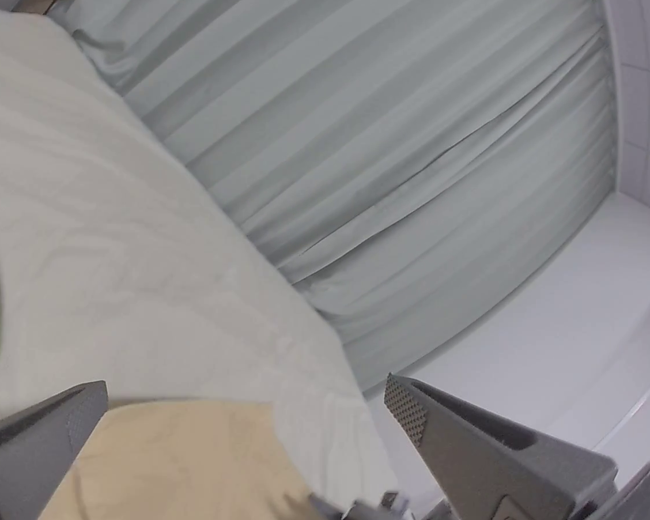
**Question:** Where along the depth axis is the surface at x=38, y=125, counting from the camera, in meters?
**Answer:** About 0.297 meters

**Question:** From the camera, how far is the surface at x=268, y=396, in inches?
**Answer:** About 22.1 inches

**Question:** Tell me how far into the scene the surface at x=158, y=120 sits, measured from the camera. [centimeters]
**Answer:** About 86.0 centimeters

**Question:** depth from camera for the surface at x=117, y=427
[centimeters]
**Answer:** About 20.5 centimeters

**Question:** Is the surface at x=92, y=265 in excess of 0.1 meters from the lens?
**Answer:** Yep

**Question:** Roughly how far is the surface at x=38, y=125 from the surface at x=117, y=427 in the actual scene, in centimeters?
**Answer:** About 46.5 centimeters

